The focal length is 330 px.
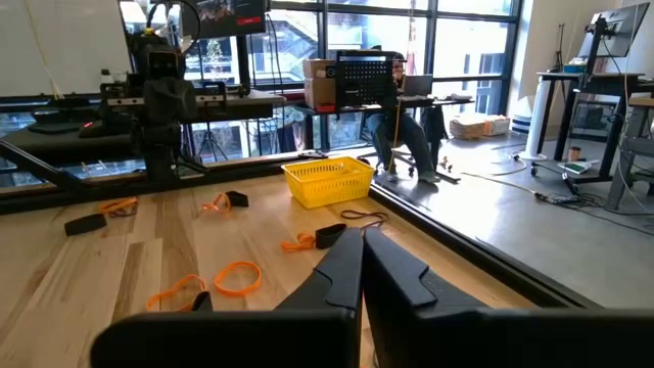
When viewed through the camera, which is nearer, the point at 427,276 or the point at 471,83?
the point at 427,276

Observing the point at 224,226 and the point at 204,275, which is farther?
the point at 224,226

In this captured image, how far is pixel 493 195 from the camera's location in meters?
2.825

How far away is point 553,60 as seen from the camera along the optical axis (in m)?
4.905

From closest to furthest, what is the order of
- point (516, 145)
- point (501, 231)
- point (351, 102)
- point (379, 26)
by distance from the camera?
point (501, 231), point (351, 102), point (379, 26), point (516, 145)

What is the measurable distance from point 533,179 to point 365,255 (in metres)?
3.627

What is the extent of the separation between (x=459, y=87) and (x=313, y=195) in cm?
457.6

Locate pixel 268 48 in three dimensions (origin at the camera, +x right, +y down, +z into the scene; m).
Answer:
(-0.642, -1.333, 3.238)

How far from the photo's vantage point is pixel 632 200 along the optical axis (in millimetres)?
2659

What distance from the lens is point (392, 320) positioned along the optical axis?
69 millimetres

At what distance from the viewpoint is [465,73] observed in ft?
14.801

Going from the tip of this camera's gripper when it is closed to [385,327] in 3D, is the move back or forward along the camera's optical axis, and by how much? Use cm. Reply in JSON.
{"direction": "back", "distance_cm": 3.5}

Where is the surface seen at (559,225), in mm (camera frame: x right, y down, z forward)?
(1572, 283, 2294)

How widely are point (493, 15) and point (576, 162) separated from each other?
7.795 feet

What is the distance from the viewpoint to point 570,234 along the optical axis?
7.108ft

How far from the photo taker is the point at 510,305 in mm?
348

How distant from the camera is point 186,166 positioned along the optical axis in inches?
29.54

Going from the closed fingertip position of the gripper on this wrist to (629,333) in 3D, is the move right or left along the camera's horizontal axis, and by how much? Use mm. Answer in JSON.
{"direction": "right", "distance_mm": 21}

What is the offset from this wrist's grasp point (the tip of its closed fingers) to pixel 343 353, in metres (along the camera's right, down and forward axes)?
(-0.009, 0.000, -0.073)

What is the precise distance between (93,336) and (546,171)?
3.917m

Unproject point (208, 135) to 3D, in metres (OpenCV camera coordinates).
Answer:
(-1.041, -0.411, 2.760)

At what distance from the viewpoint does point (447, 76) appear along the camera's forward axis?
439.1 cm

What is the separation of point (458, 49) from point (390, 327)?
4.895 m

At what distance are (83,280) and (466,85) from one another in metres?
4.983

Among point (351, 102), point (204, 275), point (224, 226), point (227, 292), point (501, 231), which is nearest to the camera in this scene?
point (227, 292)

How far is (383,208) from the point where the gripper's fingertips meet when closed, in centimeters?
48.7
